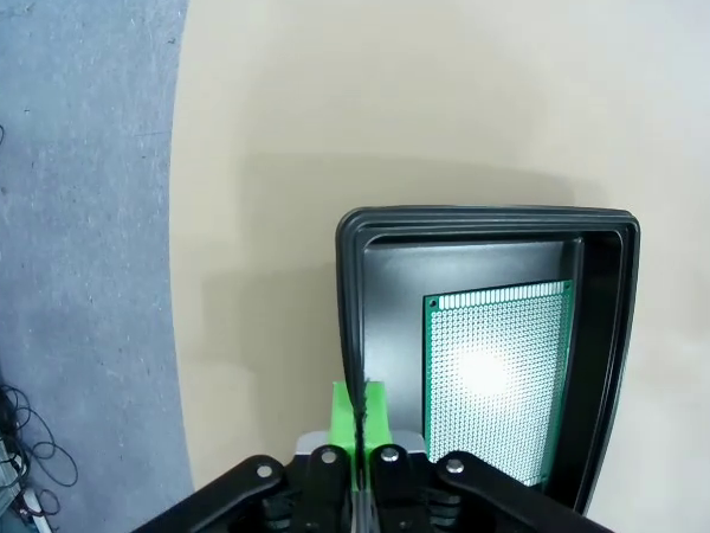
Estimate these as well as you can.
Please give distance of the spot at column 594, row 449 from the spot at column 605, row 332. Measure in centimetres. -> 5.7
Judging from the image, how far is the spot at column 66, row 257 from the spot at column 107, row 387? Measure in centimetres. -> 38.8
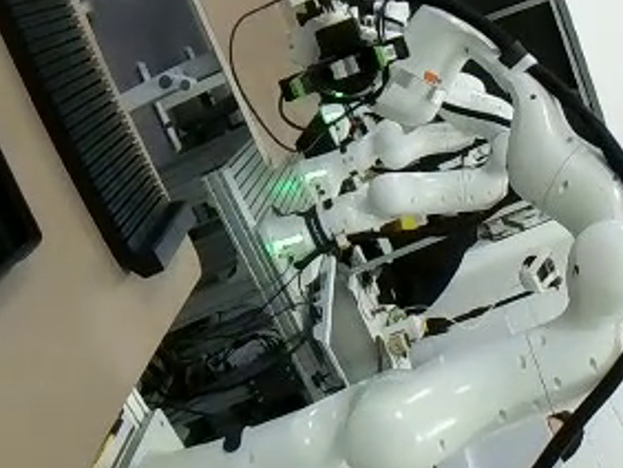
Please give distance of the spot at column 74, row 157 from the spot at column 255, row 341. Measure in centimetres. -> 153.4
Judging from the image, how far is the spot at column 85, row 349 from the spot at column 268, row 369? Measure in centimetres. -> 150.6
